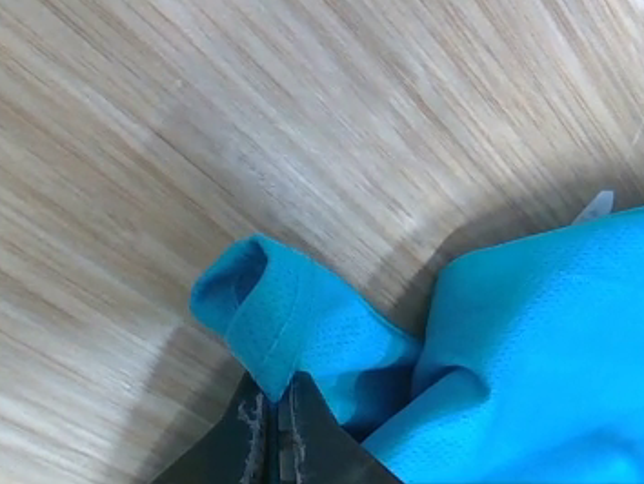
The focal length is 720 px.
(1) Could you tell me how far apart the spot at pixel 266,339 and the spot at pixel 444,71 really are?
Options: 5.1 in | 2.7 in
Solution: 2.7 in
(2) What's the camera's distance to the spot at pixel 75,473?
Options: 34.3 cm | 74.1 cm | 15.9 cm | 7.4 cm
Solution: 15.9 cm
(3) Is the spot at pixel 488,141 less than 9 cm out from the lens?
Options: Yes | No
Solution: No
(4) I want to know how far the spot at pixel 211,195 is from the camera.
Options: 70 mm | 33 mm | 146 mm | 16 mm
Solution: 146 mm
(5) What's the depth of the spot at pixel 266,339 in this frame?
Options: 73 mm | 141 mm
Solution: 141 mm
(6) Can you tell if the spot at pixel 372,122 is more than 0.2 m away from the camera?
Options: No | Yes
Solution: No
